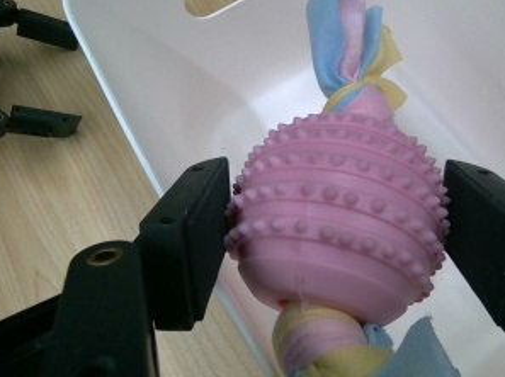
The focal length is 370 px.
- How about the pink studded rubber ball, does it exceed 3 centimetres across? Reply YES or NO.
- YES
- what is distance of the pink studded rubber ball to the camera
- about 7.8 centimetres
